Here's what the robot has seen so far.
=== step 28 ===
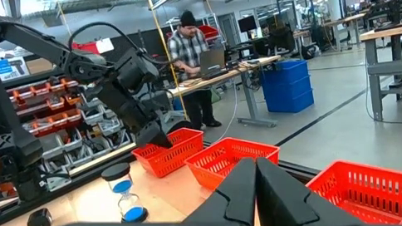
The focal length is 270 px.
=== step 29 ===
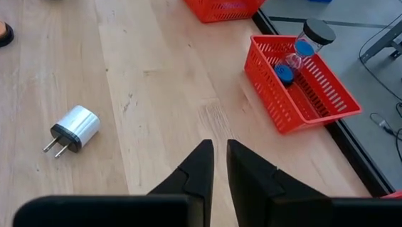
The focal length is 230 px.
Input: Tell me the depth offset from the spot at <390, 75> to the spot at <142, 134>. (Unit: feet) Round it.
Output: -6 feet
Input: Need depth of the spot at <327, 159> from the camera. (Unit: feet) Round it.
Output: 1 foot
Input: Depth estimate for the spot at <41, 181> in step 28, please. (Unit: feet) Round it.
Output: 2 feet
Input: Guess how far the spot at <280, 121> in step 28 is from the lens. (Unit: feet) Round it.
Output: 10 feet
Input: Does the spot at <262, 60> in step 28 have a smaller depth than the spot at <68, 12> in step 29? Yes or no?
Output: no
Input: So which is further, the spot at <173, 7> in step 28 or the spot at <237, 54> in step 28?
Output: the spot at <173, 7> in step 28
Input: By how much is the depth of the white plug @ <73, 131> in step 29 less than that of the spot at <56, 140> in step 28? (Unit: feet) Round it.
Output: 6 feet
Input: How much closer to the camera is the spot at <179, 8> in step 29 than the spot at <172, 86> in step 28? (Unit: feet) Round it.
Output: 7 feet
